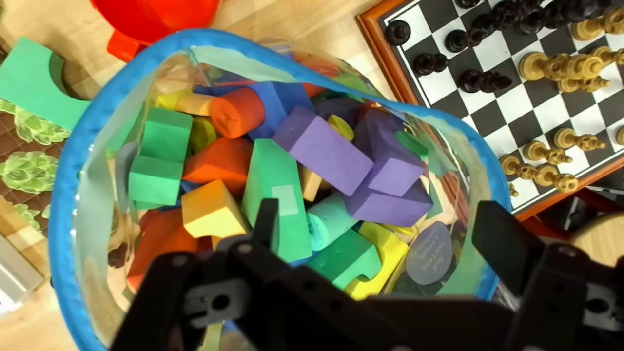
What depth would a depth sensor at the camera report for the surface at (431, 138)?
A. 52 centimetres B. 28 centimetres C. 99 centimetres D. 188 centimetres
B
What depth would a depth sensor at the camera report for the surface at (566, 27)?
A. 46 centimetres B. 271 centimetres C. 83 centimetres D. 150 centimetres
A
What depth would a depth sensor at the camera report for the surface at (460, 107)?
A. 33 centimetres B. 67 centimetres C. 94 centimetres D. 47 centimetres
D
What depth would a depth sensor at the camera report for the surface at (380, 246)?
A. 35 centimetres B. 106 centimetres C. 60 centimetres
A
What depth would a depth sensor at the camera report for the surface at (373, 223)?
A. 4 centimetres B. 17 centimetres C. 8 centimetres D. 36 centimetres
D
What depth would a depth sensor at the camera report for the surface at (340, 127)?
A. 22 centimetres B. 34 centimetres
B
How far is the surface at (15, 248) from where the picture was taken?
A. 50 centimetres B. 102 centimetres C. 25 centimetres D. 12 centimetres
A
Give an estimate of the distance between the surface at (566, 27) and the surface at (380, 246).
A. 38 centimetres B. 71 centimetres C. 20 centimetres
A
